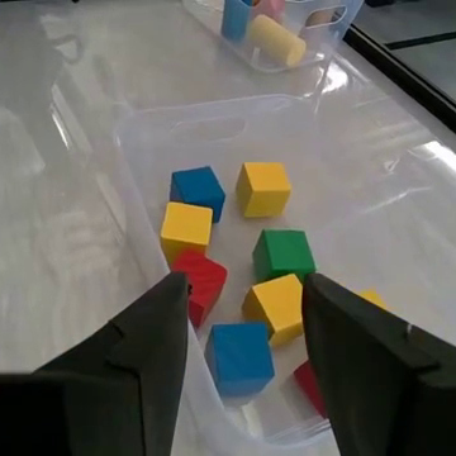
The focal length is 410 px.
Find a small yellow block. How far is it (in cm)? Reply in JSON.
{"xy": [188, 219], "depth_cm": 26.3}
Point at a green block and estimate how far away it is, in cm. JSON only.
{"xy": [281, 255], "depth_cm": 25.6}
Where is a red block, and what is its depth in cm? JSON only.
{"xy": [205, 272], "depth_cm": 23.9}
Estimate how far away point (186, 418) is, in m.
0.22
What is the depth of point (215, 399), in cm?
21.5
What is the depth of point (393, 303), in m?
0.29
